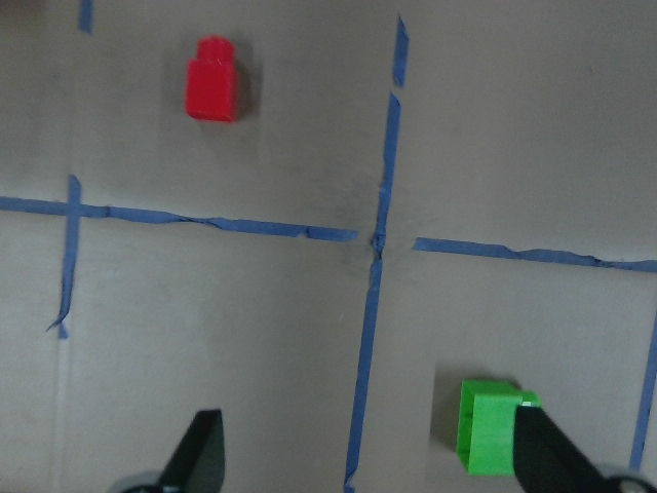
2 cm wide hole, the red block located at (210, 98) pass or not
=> No
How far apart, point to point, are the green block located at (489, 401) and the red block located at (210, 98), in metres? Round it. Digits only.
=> 0.30
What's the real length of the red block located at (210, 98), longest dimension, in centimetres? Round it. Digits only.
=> 6
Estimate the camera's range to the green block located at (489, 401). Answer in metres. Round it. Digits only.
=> 0.36
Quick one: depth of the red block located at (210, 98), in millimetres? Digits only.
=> 331
